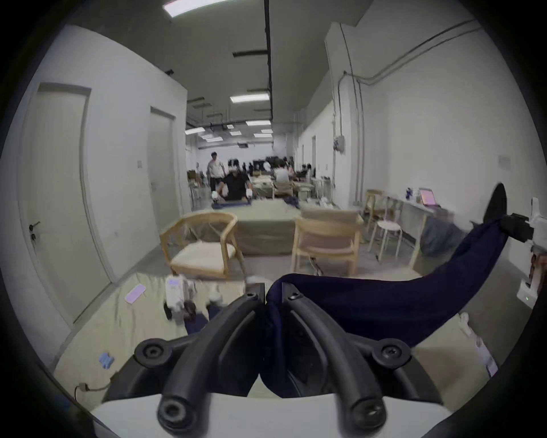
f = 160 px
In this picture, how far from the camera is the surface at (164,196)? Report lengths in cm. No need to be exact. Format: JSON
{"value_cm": 242}
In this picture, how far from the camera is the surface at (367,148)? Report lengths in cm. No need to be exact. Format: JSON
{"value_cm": 287}
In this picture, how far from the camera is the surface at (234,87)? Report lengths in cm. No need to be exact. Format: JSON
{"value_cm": 577}
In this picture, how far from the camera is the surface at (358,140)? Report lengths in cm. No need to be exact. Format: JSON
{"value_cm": 286}
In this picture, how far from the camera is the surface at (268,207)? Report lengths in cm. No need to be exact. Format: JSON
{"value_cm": 239}
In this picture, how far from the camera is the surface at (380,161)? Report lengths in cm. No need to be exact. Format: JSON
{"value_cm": 280}
